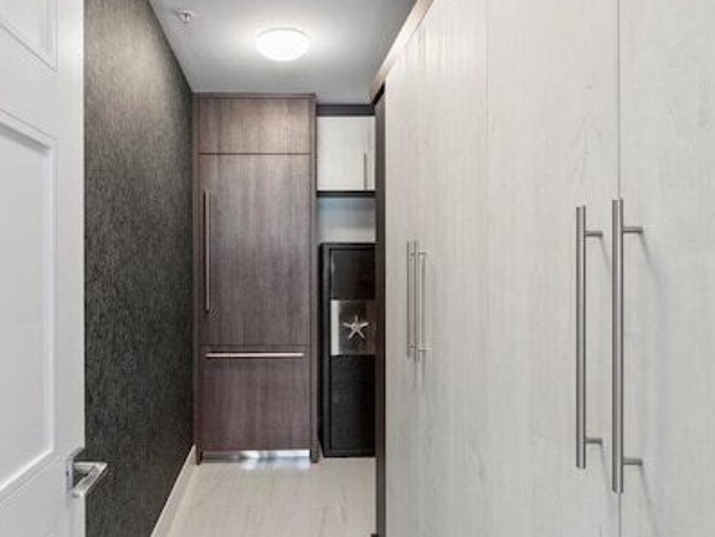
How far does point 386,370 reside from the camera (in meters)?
2.30

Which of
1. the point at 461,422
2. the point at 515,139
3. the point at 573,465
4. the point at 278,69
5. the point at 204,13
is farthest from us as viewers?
the point at 278,69

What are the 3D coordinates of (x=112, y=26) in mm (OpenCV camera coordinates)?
(-869, -855, 1869)

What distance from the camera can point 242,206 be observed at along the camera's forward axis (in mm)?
3708

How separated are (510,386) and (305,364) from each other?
2.76m

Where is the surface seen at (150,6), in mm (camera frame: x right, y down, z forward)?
(-959, -1205, 2456)

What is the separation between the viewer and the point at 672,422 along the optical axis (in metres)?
0.69

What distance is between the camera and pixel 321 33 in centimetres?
287

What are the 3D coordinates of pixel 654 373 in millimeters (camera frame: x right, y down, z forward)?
(353, 128, 715)

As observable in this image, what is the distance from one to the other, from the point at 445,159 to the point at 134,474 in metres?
1.66

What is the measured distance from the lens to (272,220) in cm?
374

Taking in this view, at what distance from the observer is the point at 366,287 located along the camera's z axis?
3873mm

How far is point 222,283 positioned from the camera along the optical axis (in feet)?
12.1

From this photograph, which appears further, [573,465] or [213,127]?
[213,127]

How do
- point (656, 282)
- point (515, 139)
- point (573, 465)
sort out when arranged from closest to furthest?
point (656, 282) < point (573, 465) < point (515, 139)

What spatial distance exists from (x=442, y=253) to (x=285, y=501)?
2145mm

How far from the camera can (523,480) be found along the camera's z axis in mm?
1067

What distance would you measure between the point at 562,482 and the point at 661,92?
1.96 feet

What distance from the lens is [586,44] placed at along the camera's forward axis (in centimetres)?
86

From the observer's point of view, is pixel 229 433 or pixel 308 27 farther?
pixel 229 433

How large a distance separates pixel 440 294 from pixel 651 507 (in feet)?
2.89

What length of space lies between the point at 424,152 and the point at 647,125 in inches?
40.2
